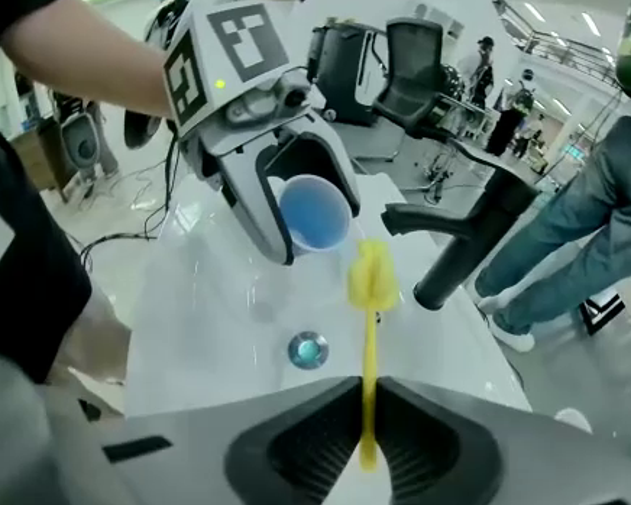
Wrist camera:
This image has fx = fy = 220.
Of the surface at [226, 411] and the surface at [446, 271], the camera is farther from the surface at [446, 271].
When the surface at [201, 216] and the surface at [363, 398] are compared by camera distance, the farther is the surface at [201, 216].
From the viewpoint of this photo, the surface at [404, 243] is 31.4 centimetres away.
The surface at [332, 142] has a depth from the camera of 19.9 centimetres.
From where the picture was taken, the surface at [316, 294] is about 26.3 centimetres away.
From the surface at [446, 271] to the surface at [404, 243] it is 11.7 centimetres.
